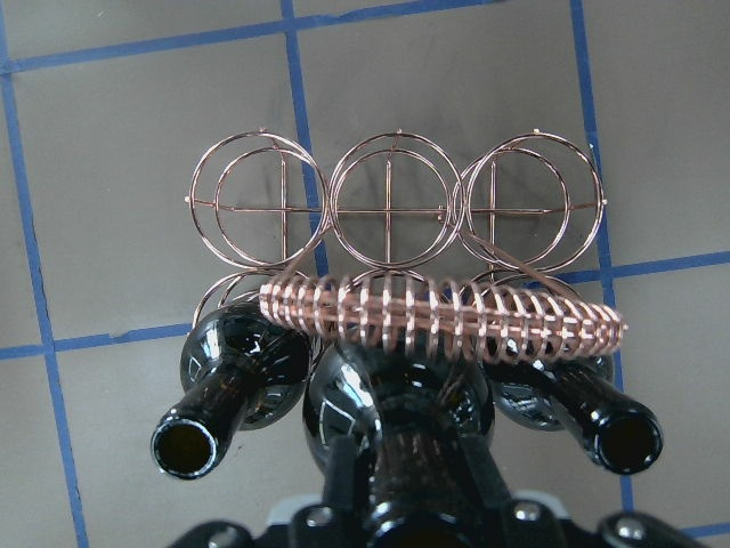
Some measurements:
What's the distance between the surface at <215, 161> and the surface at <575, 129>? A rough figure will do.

~30 cm.

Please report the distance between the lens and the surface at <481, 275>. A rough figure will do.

~43 cm.

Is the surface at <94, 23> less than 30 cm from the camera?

No.

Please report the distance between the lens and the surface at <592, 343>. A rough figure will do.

~13 cm.

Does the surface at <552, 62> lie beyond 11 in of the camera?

Yes.

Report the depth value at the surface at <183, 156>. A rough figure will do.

~44 cm.

